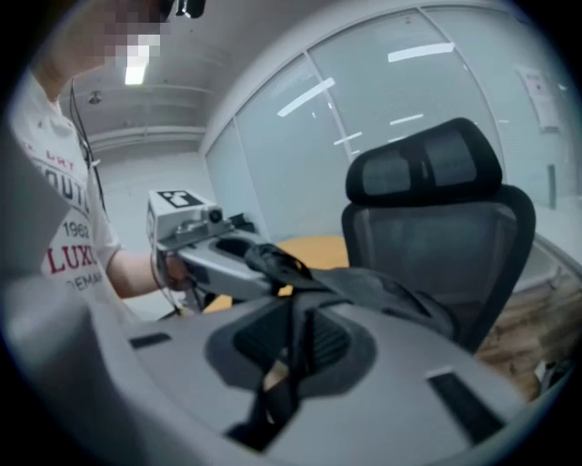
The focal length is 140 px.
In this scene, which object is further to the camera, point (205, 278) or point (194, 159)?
point (194, 159)

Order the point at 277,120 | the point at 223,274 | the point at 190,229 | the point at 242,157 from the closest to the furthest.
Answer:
the point at 223,274
the point at 190,229
the point at 277,120
the point at 242,157

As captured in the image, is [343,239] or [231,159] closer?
[343,239]

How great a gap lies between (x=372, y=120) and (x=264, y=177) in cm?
106.6

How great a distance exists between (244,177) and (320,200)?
3.273ft

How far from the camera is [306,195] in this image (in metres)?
1.12

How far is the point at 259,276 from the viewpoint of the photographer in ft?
0.33

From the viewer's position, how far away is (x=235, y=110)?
1266mm

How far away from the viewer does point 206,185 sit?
6.863 feet

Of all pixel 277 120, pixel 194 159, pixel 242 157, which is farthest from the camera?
pixel 194 159

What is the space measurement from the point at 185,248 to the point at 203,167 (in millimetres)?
2699

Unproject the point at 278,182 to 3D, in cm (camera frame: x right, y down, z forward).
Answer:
(-13.1, -44.9, 125.5)

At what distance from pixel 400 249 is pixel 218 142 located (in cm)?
232.3

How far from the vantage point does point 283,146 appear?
1104 mm

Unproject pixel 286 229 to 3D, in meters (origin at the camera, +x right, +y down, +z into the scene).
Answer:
(-0.057, 0.000, 1.370)

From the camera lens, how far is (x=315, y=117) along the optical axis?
0.87m

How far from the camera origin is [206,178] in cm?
210.0

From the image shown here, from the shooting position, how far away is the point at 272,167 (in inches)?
48.99

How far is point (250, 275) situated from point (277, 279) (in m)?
0.02

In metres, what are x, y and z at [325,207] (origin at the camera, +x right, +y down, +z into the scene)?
(0.258, -0.181, 1.065)

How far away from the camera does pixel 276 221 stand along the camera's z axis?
1422 millimetres

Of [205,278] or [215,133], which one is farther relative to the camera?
[215,133]

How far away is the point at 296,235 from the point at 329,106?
1.12 meters
